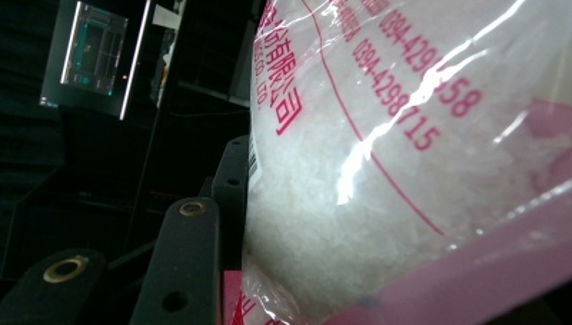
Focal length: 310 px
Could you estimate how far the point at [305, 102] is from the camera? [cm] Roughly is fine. 8 centimeters.
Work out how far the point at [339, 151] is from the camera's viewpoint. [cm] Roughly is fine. 7 centimeters.
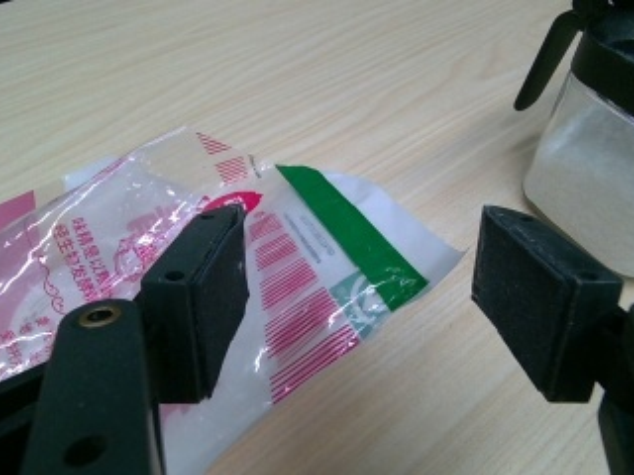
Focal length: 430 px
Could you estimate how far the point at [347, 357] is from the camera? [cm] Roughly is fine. 16 centimeters.
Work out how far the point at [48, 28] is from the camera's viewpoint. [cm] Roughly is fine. 36 centimeters.
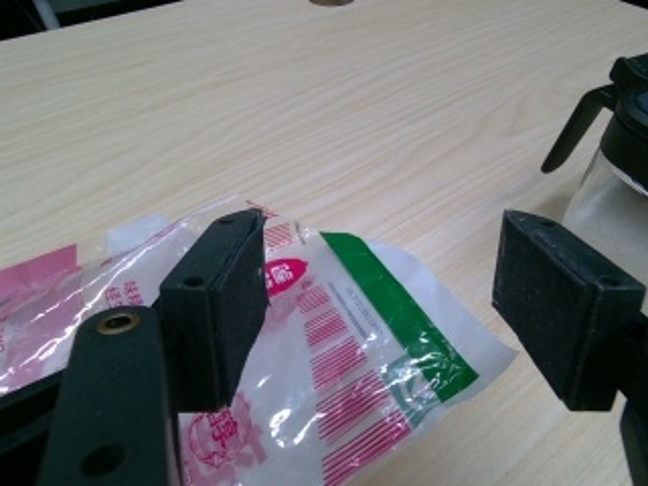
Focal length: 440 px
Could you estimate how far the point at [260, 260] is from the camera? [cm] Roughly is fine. 10 centimeters.
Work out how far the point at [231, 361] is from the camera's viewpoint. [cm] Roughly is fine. 8 centimeters.
